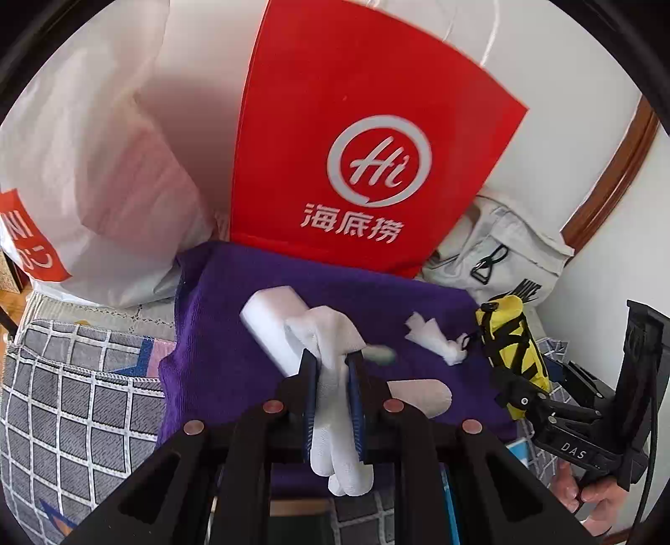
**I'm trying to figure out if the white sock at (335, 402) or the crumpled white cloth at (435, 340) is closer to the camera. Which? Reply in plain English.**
For the white sock at (335, 402) versus the crumpled white cloth at (435, 340), closer to the camera is the white sock.

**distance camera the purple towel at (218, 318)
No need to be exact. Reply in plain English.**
The range from the camera to the purple towel at (218, 318) is 20 cm.

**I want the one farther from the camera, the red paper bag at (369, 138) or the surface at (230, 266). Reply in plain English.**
Comparing the surface at (230, 266) and the red paper bag at (369, 138), the more distant object is the surface at (230, 266).

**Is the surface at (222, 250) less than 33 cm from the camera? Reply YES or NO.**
YES

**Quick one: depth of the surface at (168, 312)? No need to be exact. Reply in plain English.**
From where the picture was taken, the surface at (168, 312) is about 21 cm away.

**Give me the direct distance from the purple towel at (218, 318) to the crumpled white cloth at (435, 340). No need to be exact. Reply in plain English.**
Between the purple towel at (218, 318) and the crumpled white cloth at (435, 340), the distance is 23 cm.

